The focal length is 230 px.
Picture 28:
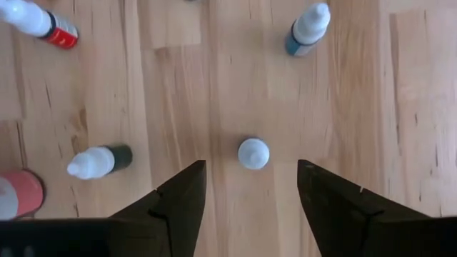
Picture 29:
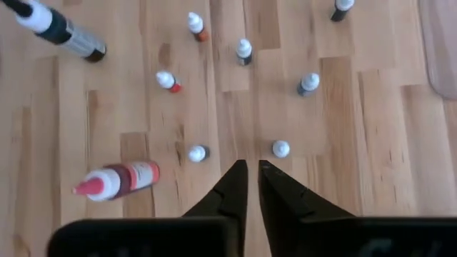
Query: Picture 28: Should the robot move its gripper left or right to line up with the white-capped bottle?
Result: Right
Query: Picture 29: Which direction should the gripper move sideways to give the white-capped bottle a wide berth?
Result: Left
